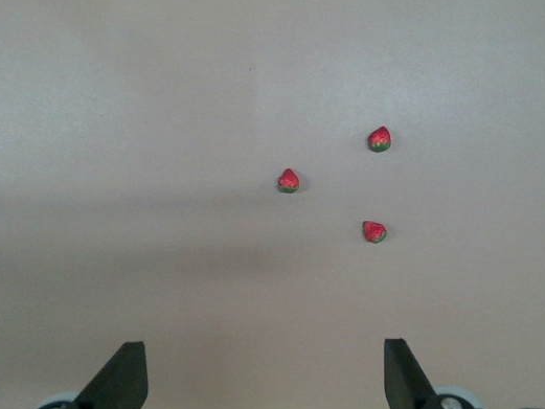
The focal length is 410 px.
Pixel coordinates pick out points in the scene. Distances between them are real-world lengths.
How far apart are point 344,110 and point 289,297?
1.019 ft

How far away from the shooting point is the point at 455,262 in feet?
2.04

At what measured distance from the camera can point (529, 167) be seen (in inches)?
22.92

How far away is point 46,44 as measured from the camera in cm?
64.1

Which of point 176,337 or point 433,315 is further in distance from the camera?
point 176,337

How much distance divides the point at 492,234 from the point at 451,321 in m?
0.15

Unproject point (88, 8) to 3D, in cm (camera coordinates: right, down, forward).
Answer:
(-28.0, -29.9, 62.2)

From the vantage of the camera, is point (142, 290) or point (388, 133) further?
point (142, 290)

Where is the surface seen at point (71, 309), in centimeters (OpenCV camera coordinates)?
(-34.5, 18.0, 71.3)

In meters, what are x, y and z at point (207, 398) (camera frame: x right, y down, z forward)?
(-0.112, 0.337, 0.712)

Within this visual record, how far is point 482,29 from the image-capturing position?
0.56m

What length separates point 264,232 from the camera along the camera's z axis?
65.0 centimetres

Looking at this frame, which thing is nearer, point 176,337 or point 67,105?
point 67,105

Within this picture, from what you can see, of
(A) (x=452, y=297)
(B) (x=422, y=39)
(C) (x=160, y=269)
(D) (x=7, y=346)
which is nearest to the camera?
(B) (x=422, y=39)

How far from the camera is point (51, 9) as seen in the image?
2.067 ft

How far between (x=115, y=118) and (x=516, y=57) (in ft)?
2.00

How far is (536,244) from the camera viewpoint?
1.966 ft

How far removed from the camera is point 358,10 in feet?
1.88

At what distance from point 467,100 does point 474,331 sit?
0.36 meters

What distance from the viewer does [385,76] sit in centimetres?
58.6

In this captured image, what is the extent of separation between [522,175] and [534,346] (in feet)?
0.92

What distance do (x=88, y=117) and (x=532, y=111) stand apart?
679 mm

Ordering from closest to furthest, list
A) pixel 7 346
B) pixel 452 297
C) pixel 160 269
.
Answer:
1. pixel 452 297
2. pixel 160 269
3. pixel 7 346
